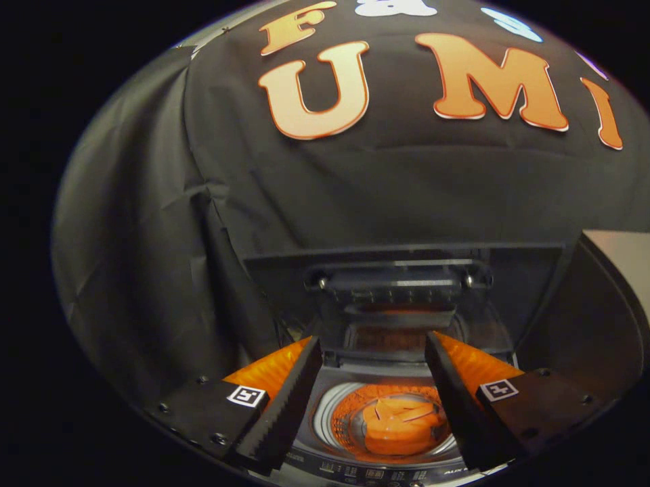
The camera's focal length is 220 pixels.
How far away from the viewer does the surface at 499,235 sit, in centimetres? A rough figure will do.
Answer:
47
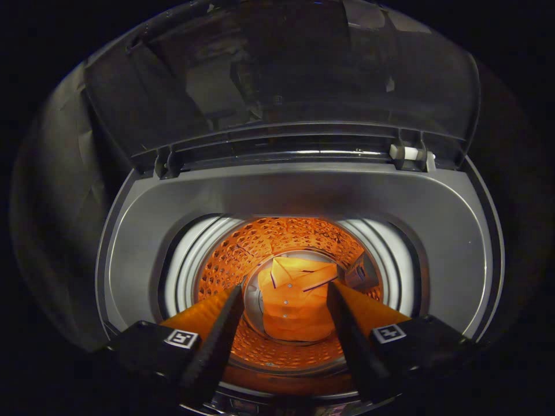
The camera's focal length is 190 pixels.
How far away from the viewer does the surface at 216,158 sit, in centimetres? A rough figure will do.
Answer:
16
